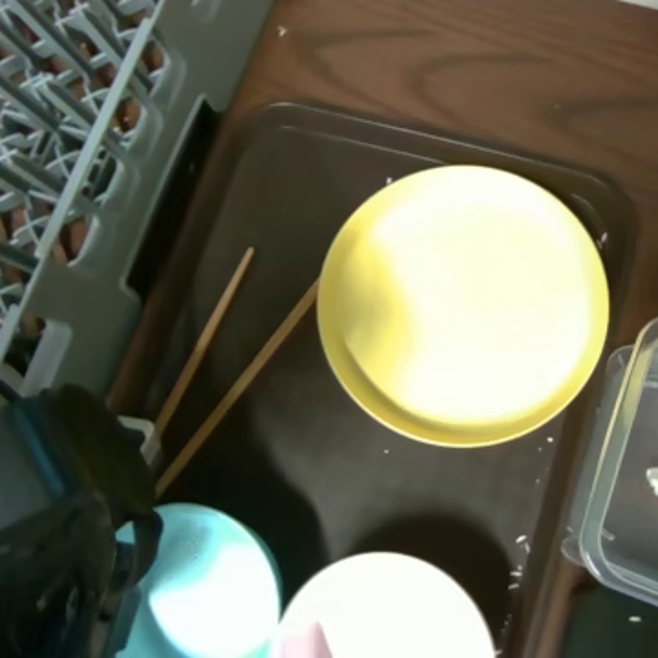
From the fingertips, how far forward (along the gripper axis) is the yellow plate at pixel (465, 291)? [cm] No need to be exact.
around 30 centimeters
In camera terms, does the TCP go up or down to point at the light blue bowl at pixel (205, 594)?
down
Tell me the sideways offset of the yellow plate relative to the end effector. [cm] No need to be exact.
4 centimeters to the right
Which way is the light blue bowl from the fingertips, left or right, and how far? [cm] No need to be exact.
12 centimeters to the left
How far ahead of the fingertips is the light blue bowl, measured along the gripper's pointing direction? [cm] No need to be exact.
around 19 centimeters
